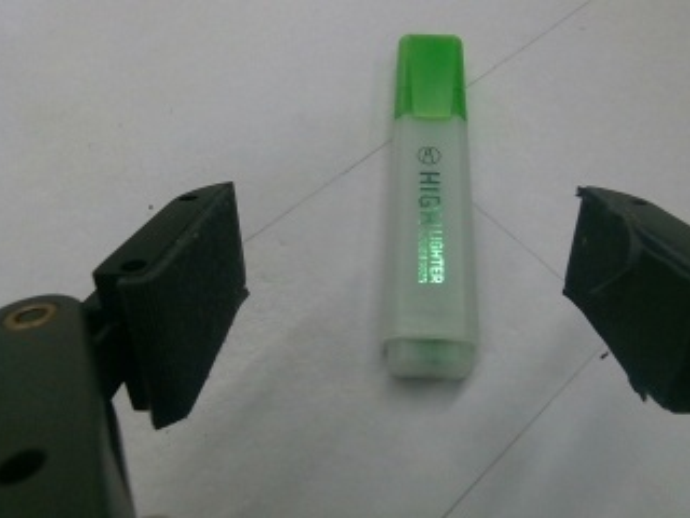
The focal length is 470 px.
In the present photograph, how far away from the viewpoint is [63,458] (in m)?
0.05

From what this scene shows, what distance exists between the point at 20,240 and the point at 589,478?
17.8cm

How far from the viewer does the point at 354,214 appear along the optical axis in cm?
14.9

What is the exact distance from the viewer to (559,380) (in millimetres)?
122

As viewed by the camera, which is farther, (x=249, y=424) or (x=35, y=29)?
(x=35, y=29)

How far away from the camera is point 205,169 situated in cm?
16.1

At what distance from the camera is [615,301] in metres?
0.09

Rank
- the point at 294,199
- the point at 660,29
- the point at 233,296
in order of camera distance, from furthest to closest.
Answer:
1. the point at 660,29
2. the point at 294,199
3. the point at 233,296

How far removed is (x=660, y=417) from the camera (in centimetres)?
11.6

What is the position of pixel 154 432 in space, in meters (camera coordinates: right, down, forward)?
(-0.049, 0.045, 0.123)

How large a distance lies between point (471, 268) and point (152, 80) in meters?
0.14

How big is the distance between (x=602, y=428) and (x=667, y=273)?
2.44 inches

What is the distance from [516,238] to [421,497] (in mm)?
79

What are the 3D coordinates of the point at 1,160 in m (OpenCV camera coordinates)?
(-0.118, -0.034, 0.168)

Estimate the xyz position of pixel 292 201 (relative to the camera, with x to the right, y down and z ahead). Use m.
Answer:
(-0.017, -0.019, 0.153)

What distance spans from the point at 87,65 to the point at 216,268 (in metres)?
0.14

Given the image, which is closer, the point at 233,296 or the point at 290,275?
the point at 233,296

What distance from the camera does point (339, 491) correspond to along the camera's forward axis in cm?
11.4

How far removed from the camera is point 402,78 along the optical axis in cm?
15.8

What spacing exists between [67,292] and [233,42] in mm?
115

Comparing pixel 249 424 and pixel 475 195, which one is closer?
pixel 249 424

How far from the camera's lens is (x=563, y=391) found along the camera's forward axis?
0.12 meters

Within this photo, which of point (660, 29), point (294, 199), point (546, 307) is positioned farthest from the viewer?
point (660, 29)
